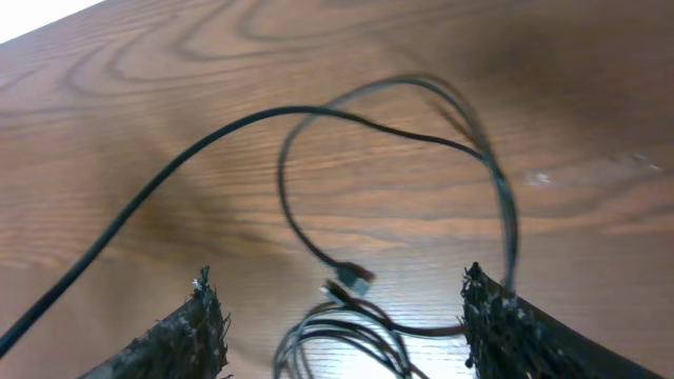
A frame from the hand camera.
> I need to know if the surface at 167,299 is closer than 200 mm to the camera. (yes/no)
no
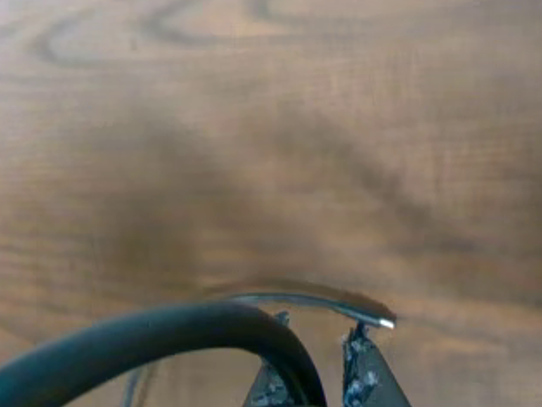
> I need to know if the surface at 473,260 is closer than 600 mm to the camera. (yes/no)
yes
